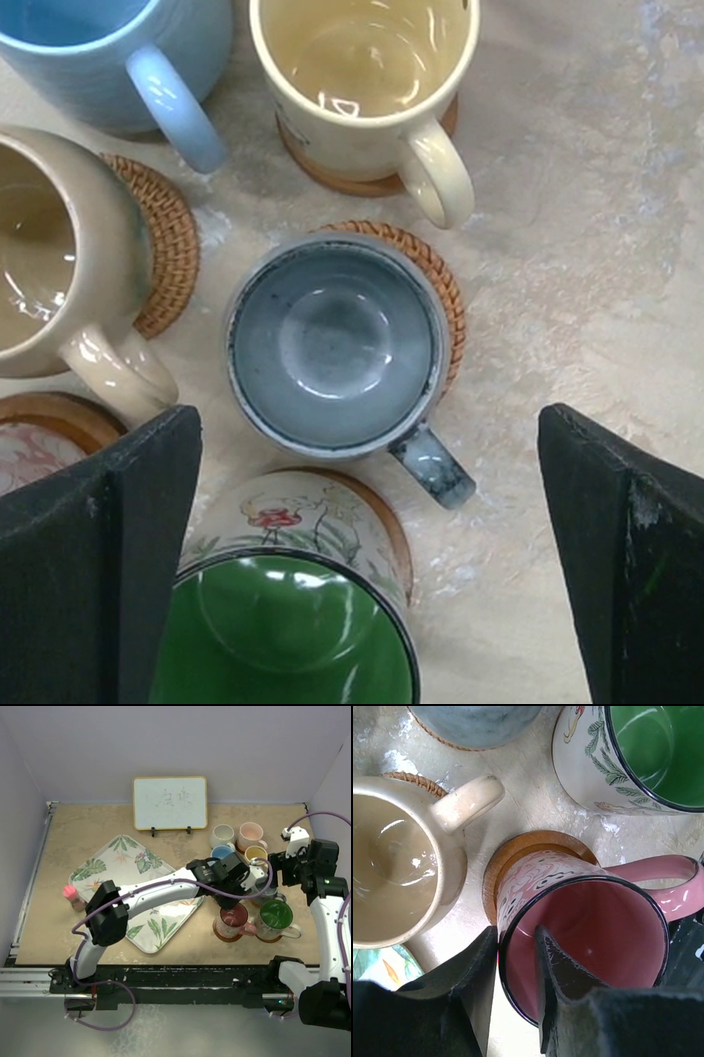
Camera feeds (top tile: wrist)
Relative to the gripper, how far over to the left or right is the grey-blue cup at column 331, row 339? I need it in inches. 0.8 in left
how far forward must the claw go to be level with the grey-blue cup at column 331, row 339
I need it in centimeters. 12.2 cm
